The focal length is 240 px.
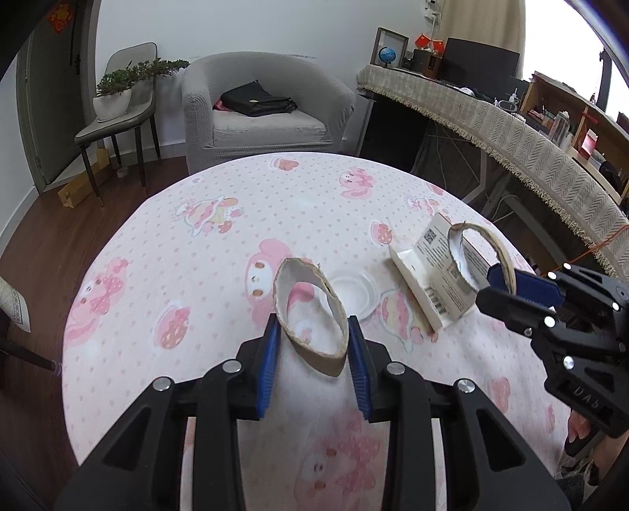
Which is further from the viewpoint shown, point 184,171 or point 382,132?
point 382,132

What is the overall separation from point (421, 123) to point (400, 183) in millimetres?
1387

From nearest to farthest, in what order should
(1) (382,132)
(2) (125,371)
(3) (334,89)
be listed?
(2) (125,371) → (3) (334,89) → (1) (382,132)

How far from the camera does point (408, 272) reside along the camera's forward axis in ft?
0.57

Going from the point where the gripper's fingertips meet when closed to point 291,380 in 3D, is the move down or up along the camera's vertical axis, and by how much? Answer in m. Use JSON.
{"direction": "down", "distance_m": 0.030}

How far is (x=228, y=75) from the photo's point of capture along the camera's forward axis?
93.4 centimetres

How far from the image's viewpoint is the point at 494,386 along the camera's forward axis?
0.399 ft

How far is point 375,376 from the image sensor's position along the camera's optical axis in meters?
0.07

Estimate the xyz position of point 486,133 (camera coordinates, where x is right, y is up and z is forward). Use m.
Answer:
(0.625, 0.456, 0.608)

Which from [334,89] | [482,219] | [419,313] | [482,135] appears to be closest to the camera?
[419,313]

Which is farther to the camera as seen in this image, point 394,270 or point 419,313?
point 394,270

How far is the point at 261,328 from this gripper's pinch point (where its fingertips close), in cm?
3.1

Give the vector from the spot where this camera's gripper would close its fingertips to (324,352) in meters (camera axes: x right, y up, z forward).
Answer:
(0.007, -0.018, 0.002)

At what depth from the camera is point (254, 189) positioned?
0.23 metres

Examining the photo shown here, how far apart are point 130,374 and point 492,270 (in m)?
0.23

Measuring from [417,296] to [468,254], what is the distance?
5.0cm

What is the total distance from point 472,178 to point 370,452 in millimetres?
1431

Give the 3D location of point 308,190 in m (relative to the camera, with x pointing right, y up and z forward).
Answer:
(-0.004, 0.073, 0.244)

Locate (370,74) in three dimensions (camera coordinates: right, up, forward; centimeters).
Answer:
(36.4, 116.1, 115.1)

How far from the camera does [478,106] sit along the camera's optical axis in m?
0.60

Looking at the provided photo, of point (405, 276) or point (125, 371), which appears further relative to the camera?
point (405, 276)

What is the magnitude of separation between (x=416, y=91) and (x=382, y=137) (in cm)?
44.5

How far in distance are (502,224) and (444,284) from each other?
1069 mm

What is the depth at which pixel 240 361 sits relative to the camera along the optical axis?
8.2 centimetres

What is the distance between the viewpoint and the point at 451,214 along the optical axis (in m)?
0.27

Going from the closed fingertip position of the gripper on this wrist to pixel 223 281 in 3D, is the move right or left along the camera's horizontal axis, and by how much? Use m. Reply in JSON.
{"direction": "left", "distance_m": 0.059}

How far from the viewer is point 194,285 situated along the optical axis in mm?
147
